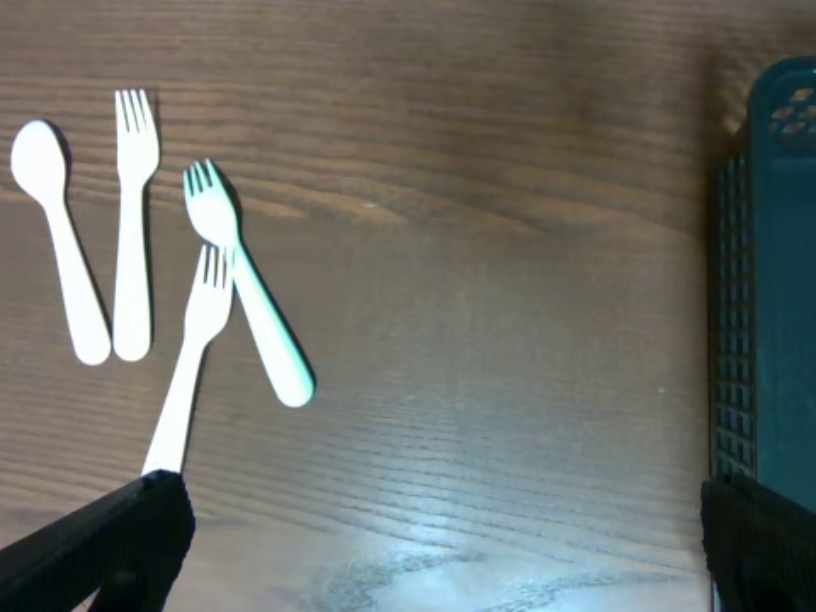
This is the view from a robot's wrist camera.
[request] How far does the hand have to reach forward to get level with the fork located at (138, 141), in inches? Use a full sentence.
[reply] To be level with the fork located at (138, 141), the gripper must still advance 11.0 inches.
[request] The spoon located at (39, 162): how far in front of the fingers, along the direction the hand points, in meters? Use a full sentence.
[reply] The remaining forward travel before the fingers are even with the spoon located at (39, 162) is 0.279 meters.
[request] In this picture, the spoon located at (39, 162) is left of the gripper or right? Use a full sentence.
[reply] Relative to the gripper, the spoon located at (39, 162) is on the left.
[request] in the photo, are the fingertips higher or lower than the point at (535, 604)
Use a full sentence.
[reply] In the photo, the fingertips appear higher than the point at (535, 604).
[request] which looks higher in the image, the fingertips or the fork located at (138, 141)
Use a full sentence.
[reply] In the image, the fork located at (138, 141) appears higher than the fingertips.
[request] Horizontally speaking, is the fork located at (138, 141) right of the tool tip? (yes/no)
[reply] No
